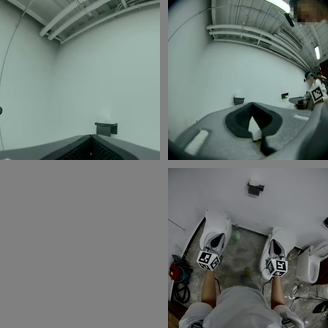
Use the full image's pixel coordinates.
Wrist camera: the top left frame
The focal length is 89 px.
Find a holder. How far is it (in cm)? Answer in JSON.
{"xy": [105, 128], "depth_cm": 89.0}
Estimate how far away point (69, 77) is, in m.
1.56
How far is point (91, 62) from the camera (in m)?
1.35
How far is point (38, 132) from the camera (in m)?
1.57
